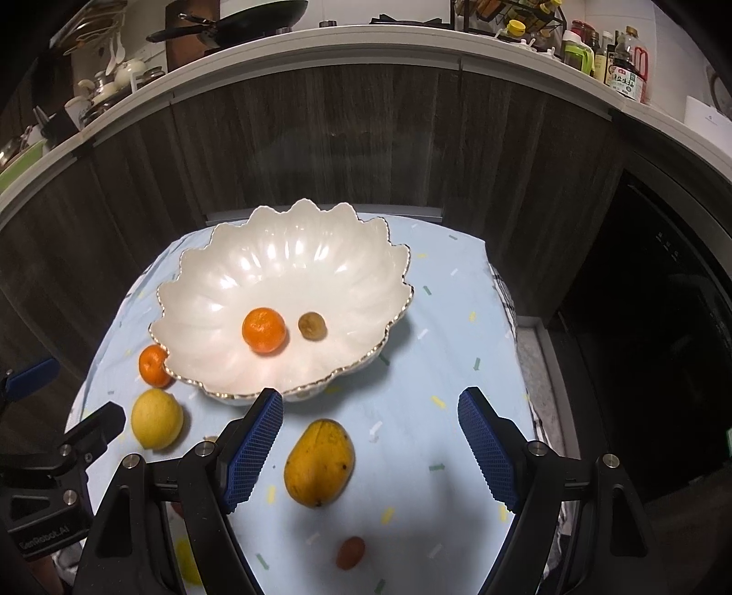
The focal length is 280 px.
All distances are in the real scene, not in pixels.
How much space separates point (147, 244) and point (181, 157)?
13.97 inches

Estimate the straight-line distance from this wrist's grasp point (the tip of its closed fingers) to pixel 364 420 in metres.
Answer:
0.122

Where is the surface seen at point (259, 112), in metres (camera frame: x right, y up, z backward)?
(-0.216, 0.398, -0.416)

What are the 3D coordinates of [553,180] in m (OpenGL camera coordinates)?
(0.404, 0.298, -0.473)

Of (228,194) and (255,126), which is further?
(228,194)

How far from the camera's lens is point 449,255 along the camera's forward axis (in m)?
0.377

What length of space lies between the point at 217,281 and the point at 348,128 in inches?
14.55

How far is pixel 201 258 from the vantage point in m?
0.316

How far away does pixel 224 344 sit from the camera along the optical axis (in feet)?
0.937

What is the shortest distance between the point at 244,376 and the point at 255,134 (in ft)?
1.586

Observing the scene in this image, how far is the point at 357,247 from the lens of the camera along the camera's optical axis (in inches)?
13.46

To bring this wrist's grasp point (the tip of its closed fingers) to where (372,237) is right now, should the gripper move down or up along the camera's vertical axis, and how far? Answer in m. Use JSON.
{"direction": "up", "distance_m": 0.129}

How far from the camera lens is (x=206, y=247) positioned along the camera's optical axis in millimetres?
321

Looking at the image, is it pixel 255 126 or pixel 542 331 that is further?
pixel 542 331

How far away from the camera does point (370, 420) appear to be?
9.35 inches

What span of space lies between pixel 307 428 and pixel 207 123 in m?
0.611

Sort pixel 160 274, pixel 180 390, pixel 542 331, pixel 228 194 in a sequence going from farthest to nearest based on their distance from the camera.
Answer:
pixel 542 331 > pixel 228 194 > pixel 160 274 > pixel 180 390

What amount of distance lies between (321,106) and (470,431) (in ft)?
1.817

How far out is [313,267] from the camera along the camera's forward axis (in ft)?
1.187

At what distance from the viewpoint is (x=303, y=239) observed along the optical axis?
14.38 inches

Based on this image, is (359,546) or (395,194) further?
(395,194)

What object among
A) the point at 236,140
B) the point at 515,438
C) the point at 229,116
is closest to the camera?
the point at 515,438

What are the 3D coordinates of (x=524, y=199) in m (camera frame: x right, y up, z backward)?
(0.345, 0.260, -0.525)

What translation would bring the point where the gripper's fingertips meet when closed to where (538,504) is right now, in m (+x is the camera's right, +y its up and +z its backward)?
(0.038, -0.007, 0.083)

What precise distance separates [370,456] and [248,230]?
320 millimetres

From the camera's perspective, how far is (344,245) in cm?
35.2

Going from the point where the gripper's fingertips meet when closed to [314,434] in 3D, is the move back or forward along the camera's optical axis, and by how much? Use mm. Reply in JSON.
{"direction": "forward", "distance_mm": 78}
